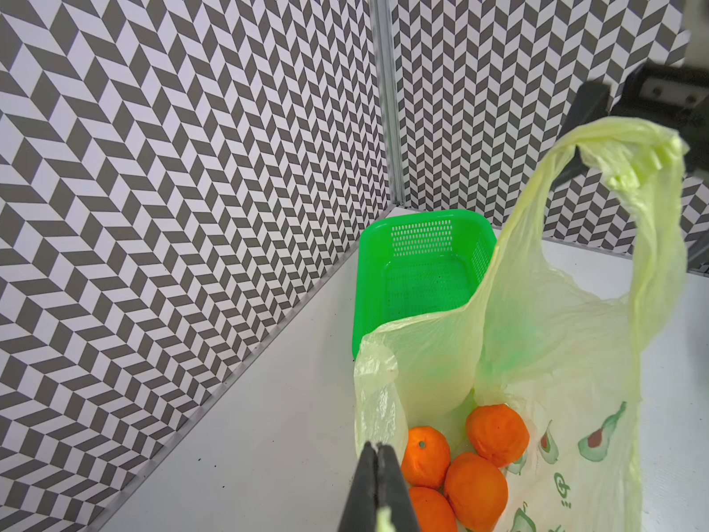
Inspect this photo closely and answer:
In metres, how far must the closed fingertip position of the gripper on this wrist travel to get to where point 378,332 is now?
0.126

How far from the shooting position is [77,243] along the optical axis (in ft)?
1.186

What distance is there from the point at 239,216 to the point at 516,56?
563 mm

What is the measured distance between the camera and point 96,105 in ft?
1.139

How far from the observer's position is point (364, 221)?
2.648 ft

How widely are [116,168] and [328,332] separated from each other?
0.399 meters

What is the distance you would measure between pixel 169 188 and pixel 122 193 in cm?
5.4

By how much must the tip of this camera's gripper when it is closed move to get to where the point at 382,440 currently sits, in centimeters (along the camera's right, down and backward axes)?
(1.4, 4.1, -8.0)

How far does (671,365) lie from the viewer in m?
0.431

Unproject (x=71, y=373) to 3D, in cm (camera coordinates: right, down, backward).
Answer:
(-36.8, 13.1, -38.9)

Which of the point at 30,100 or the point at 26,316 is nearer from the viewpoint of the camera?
the point at 30,100

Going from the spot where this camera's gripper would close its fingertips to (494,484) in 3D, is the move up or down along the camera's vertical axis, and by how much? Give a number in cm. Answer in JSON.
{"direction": "down", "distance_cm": 15.4}

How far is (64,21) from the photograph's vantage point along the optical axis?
1.037 ft

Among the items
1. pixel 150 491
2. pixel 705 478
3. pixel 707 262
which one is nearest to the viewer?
pixel 705 478

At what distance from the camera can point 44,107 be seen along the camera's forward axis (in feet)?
1.044

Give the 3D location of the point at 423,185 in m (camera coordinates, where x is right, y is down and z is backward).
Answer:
(0.195, -0.206, -0.829)

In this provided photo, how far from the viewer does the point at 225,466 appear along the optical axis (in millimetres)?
452

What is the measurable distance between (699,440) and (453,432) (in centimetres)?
32.6

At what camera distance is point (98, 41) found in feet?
1.104

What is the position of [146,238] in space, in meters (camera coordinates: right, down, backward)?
(-0.282, -0.033, -0.416)

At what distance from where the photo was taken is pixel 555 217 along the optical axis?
0.678 metres

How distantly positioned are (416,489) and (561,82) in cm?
65.0

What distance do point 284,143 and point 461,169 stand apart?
43.7 cm

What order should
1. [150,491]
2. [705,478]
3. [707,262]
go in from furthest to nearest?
1. [707,262]
2. [150,491]
3. [705,478]

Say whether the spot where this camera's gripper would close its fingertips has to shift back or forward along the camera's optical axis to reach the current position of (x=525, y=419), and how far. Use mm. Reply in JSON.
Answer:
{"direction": "forward", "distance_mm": 209}

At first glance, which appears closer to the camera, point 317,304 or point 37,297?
point 37,297

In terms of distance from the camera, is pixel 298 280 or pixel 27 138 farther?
pixel 298 280
